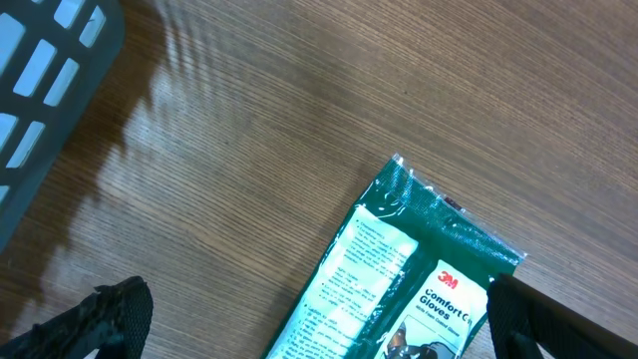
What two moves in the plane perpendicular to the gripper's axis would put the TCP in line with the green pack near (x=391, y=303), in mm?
Move the gripper 52mm right and 111mm down.
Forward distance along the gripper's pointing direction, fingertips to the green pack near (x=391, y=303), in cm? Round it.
I'd say 10cm.
